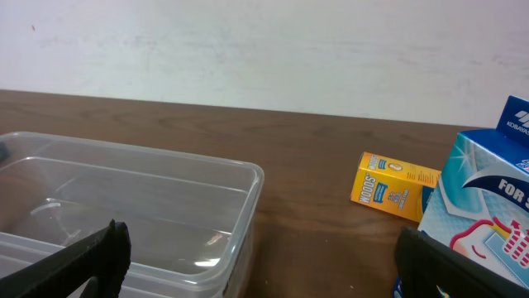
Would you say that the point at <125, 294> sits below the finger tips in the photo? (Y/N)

Y

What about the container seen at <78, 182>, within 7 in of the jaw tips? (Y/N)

N

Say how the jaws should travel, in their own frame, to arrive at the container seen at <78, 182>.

left by 8.9 in, down by 4.1 in, forward by 8.1 in

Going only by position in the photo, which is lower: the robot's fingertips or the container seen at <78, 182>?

the robot's fingertips

